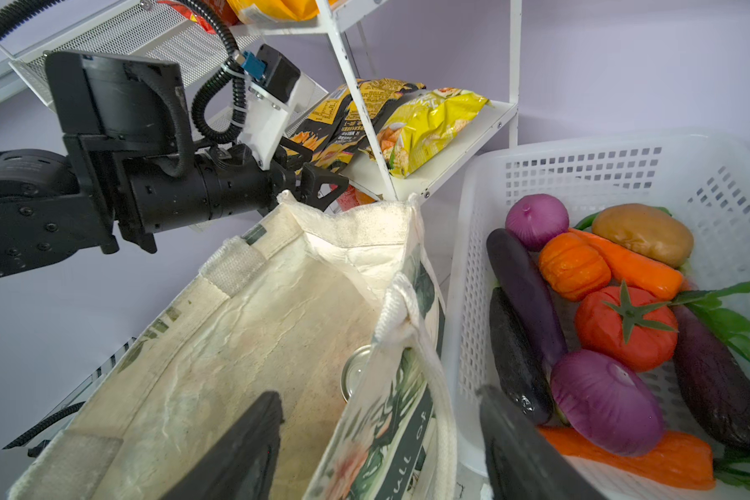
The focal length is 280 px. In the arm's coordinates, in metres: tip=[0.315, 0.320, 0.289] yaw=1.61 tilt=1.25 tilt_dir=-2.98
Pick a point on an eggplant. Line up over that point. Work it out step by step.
Eggplant: at (523, 382)
Where the gripper would land: (438, 461)
Error right in the picture ≈ 0.078 m
Error up in the picture ≈ 0.065 m
Picture right, in the arm's axes = (cos(yaw), sin(yaw)) = (cos(1.61), sin(1.61)) = (-0.039, 0.999)
Picture up, in the arm's axes = (-sin(yaw), cos(yaw)) = (-0.999, -0.039)
Move = error right × picture right + error up × picture up = 0.078 × (-0.039, 0.999) + 0.065 × (-0.999, -0.039) = (-0.068, 0.075) m
Target = tip + move = (0.315, 0.320) + (-0.068, 0.075) = (0.247, 0.395) m
Distance to move = √((-0.068)² + 0.075²) = 0.101 m
Already lined up (within 0.02 m)? 0.101 ≥ 0.02, so no
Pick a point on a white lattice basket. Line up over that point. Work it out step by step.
White lattice basket: at (687, 171)
Where the gripper would land: (438, 461)
Error right in the picture ≈ 0.309 m
Error up in the picture ≈ 0.239 m
Picture right, in the arm's axes = (cos(yaw), sin(yaw)) = (cos(1.61), sin(1.61)) = (-0.039, 0.999)
Picture up, in the arm's axes = (-sin(yaw), cos(yaw)) = (-0.999, -0.039)
Move = error right × picture right + error up × picture up = 0.309 × (-0.039, 0.999) + 0.239 × (-0.999, -0.039) = (-0.251, 0.299) m
Target = tip + move = (0.315, 0.320) + (-0.251, 0.299) = (0.064, 0.619) m
Distance to move = √((-0.251)² + 0.299²) = 0.390 m
Already lined up (within 0.02 m)? 0.390 ≥ 0.02, so no
